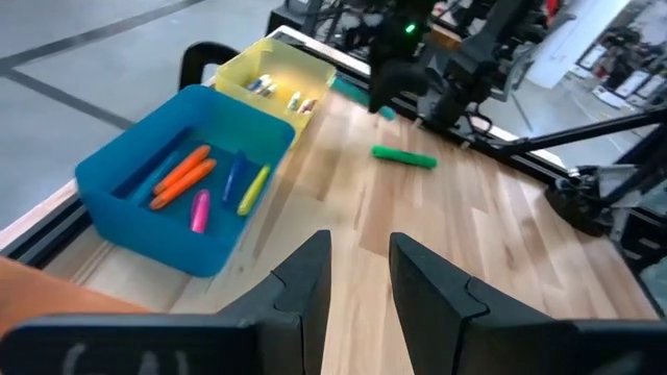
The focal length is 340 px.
Tell me if the spot at column 186, row 165 is beyond 500 millimeters from the camera.
No
Camera-to-spot at column 486, row 334 range (mm)? Roughly is fine.
54
Going by depth from the camera, is the spot at column 319, row 81 the nearer one relative to the spot at column 634, row 224?
Yes
For this photo, is the spot at column 324, row 315 or the spot at column 601, row 181 closer to the camera?
spot at column 324, row 315
